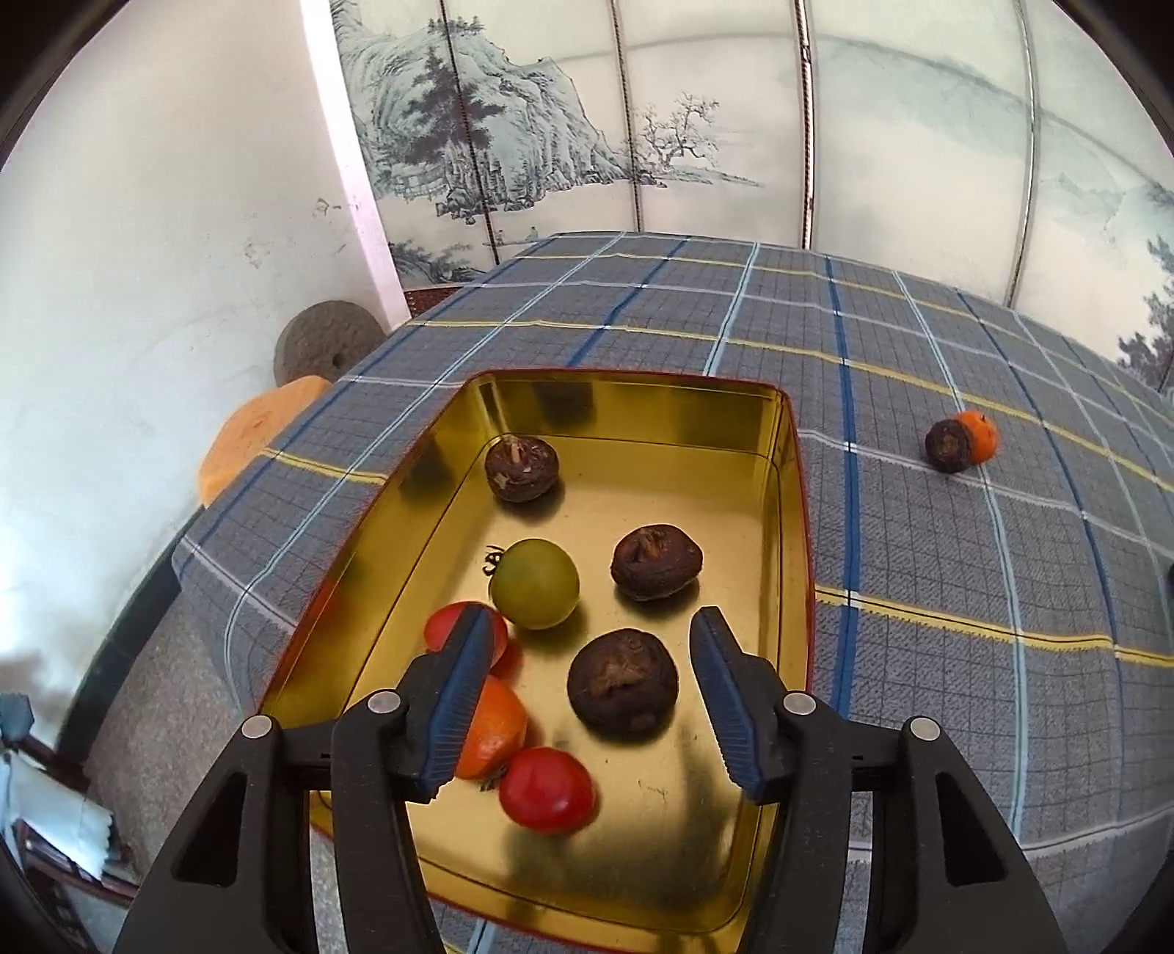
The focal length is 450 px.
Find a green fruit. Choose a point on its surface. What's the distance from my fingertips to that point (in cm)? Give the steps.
Where the fingertips would meet: at (588, 615), depth ≈ 13.1 cm
Green fruit: at (534, 584), depth ≈ 16.8 cm
Forward = object depth - fingertip depth = 16.8 - 13.1 = 3.7 cm
Right of the fingertips ≈ -2.0 cm
Down from the fingertips ≈ -0.2 cm
Distance = √(forward² + right² + down²) = √(3.7² + (-2.0)² + (-0.2)²) = 4.2 cm
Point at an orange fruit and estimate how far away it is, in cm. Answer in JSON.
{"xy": [496, 731], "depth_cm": 13.1}
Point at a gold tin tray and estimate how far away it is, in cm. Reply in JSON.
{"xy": [793, 470], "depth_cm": 17.6}
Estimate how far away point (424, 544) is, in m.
0.22
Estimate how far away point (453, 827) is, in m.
0.13
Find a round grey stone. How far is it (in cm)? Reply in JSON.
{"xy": [323, 349], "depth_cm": 129.5}
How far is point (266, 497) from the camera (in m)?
0.27
